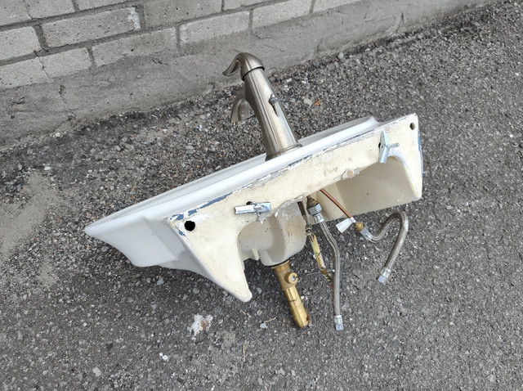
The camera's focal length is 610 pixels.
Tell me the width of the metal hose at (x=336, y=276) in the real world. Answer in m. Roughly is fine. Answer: 0.01 metres
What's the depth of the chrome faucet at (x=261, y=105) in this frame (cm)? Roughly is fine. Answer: 105 centimetres
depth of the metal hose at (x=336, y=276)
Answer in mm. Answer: 1048 millimetres
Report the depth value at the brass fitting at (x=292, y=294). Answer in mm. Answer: 1166 millimetres
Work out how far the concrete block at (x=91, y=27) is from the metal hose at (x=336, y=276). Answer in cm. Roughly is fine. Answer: 68 centimetres
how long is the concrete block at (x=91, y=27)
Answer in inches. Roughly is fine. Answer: 7 inches
